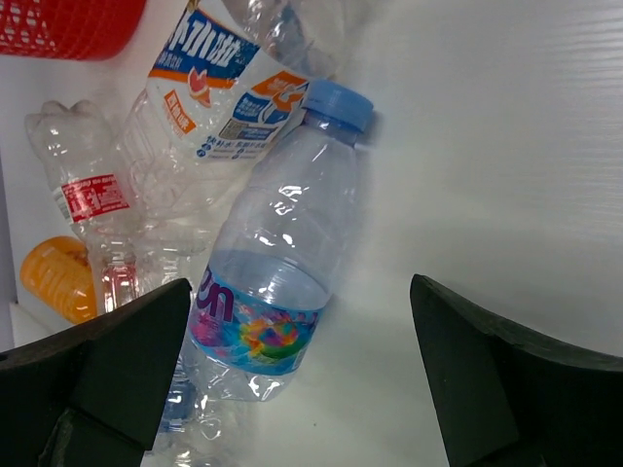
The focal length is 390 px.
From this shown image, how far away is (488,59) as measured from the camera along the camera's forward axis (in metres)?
0.153

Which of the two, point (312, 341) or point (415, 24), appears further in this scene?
point (312, 341)

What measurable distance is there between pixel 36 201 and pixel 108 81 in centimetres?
26.2

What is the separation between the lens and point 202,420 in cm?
30.2

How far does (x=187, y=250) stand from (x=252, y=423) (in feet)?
0.444

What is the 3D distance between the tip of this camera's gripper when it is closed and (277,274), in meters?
0.026

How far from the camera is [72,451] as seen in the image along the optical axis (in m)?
0.077

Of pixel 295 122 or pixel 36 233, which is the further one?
pixel 36 233

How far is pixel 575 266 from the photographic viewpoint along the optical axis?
14.3 centimetres

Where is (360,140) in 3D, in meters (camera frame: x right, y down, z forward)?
(0.024, -0.048, 0.194)

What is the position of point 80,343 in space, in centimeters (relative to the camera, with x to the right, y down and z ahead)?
(-5.1, 2.4, 8.4)

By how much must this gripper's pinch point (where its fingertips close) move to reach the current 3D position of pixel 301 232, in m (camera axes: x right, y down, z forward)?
(0.000, -0.021, 0.030)

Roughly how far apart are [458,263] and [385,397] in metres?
0.085

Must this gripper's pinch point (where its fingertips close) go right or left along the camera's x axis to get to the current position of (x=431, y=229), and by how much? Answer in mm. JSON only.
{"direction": "right", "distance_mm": 59}

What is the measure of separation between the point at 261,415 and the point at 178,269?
11.9 centimetres

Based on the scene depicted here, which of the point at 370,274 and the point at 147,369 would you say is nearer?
the point at 147,369

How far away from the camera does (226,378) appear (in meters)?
0.185

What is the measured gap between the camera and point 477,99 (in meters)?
0.157

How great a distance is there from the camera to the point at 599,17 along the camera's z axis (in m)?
0.131

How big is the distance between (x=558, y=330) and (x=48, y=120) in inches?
14.40

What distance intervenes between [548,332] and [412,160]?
9.2 centimetres

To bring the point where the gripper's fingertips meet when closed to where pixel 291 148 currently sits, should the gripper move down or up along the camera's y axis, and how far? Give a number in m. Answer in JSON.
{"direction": "up", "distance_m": 0.062}

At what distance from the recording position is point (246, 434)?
28.3 centimetres

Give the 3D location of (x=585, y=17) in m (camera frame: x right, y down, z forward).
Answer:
(0.095, -0.076, 0.133)

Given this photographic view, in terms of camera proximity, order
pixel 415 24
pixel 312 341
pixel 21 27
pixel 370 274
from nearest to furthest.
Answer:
pixel 415 24 < pixel 370 274 < pixel 312 341 < pixel 21 27

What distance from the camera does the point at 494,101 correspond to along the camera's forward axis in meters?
0.154

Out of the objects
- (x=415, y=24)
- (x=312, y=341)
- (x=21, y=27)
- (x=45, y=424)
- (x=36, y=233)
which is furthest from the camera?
(x=36, y=233)
